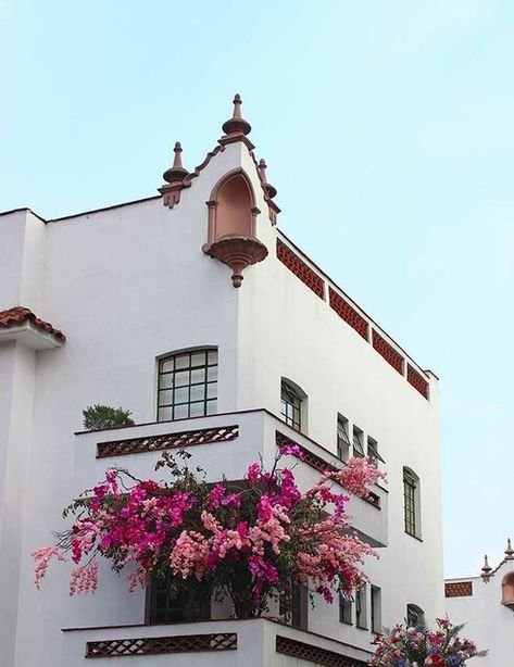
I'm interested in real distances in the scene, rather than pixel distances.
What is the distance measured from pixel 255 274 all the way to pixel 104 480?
15.2ft

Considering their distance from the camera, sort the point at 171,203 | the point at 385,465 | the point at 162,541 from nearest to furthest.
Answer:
1. the point at 162,541
2. the point at 171,203
3. the point at 385,465

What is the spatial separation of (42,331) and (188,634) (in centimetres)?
646

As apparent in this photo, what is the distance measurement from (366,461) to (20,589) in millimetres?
6377

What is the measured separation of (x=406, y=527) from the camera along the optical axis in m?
29.8

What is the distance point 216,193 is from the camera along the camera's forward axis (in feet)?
75.5

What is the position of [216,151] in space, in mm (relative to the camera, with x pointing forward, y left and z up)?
(23438, 728, 3295)

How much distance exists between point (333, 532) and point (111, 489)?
365cm

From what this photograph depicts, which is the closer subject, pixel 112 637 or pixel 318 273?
pixel 112 637

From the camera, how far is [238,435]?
20391mm

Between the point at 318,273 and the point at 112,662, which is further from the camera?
the point at 318,273

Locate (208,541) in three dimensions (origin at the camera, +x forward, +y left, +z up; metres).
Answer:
(18.97, 0.72, -3.05)

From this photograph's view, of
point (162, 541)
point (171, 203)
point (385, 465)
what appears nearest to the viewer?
point (162, 541)

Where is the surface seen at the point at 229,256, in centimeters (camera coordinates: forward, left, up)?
(2248, 47, 133)

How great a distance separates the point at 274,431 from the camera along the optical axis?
67.4 feet

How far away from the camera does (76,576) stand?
20.3 meters

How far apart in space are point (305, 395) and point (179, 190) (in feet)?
15.0

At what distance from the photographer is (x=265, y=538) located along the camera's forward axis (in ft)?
61.7

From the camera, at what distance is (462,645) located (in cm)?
2112

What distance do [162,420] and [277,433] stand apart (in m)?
2.70

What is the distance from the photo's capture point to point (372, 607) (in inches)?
1046

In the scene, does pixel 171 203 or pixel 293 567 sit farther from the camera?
pixel 171 203

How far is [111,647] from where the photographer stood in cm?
2002
